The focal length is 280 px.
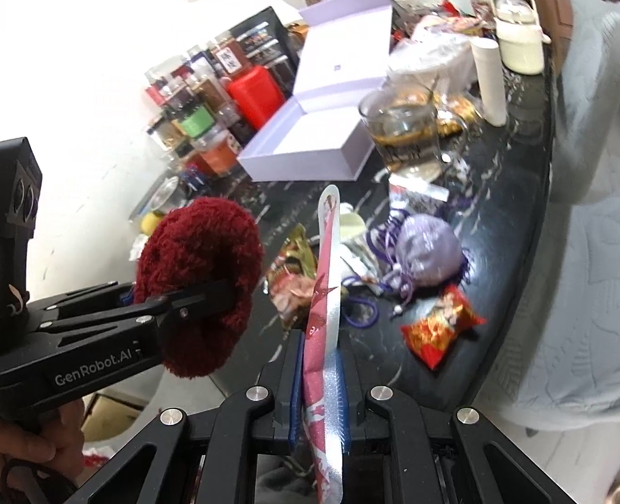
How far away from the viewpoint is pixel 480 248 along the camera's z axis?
247mm

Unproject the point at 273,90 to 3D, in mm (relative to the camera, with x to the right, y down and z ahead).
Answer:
(-84, -361, 554)

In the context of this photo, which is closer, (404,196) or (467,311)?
(467,311)

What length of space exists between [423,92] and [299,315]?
274 mm

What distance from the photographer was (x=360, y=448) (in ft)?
0.191

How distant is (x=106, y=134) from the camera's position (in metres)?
0.519

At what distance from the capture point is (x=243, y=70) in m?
0.513

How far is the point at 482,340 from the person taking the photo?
7.96 inches

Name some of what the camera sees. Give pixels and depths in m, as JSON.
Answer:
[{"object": "scrunchie", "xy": [201, 280], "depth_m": 0.142}, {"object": "lilac drawstring pouch", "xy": [425, 253], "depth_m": 0.229}]

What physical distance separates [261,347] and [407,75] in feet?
1.432

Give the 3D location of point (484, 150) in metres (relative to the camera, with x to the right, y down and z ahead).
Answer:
(0.232, -0.139, 0.310)

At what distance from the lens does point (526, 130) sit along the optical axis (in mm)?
293

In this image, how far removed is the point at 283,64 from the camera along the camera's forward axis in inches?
22.21

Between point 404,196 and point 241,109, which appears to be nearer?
point 404,196

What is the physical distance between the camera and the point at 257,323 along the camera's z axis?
0.326 meters

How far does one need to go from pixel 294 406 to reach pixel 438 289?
0.711 feet

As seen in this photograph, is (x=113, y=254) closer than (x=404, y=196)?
No

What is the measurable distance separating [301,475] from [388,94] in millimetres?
422
